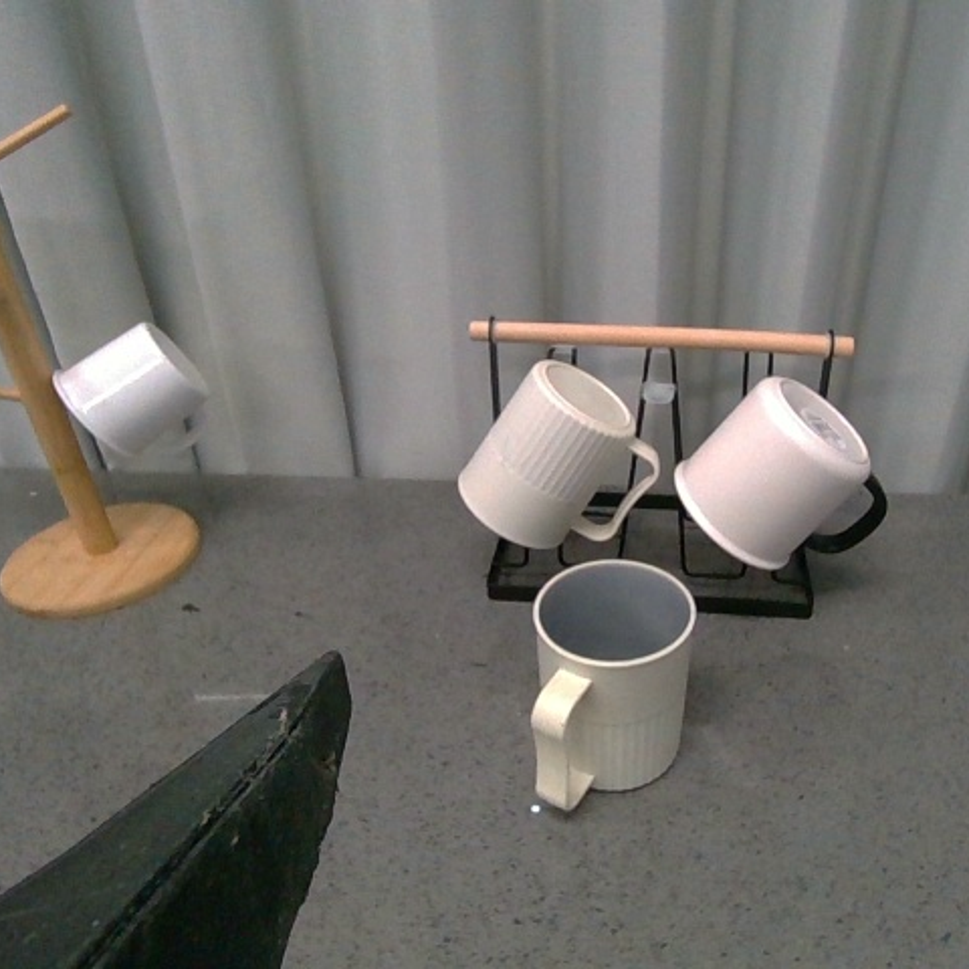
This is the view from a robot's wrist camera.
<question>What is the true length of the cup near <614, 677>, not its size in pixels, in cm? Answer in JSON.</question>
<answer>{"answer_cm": 12.1}</answer>
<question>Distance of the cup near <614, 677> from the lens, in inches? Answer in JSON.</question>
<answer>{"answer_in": 14.9}</answer>
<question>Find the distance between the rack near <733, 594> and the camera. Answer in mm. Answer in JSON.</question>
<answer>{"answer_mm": 567}</answer>
